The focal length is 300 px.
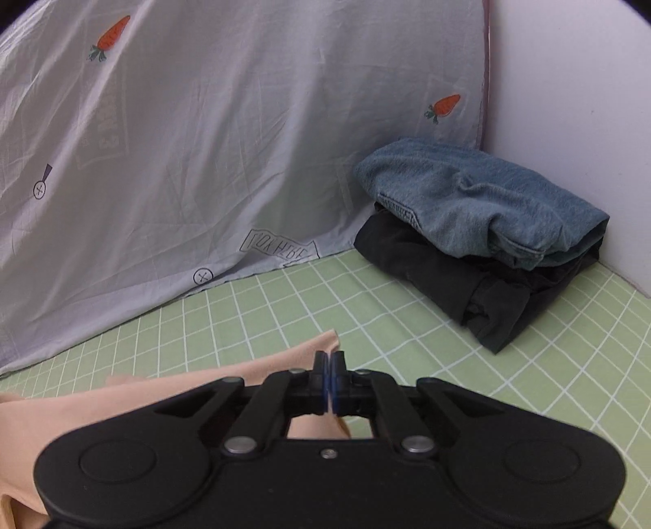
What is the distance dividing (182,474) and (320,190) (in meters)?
0.39

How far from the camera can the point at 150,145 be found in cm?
30.9

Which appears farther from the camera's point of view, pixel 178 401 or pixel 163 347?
pixel 163 347

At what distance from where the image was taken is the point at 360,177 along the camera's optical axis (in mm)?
357

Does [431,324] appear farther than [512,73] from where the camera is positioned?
No

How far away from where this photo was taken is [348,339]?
30.1 cm

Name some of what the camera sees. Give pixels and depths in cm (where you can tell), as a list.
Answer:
- peach garment [152, 391]
- grey carrot-print quilt [203, 142]: 32.6 cm
- green checked sheet [407, 325]: 30.3 cm
- white wall [570, 122]: 29.1 cm

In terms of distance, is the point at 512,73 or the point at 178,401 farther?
the point at 512,73

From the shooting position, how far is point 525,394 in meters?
0.21

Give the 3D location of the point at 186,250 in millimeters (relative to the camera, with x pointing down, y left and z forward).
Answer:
(-44, 209, 395)

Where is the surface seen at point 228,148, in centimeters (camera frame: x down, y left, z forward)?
(-16.6, 13.0, 33.7)

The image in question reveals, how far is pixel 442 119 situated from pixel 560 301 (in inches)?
12.25

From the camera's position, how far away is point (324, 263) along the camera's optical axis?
1.389 feet

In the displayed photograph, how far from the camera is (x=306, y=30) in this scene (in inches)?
10.65

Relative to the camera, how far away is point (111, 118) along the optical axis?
0.26 meters

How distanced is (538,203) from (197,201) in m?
0.39

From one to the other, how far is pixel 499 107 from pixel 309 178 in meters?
0.36

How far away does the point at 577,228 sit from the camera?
0.24m
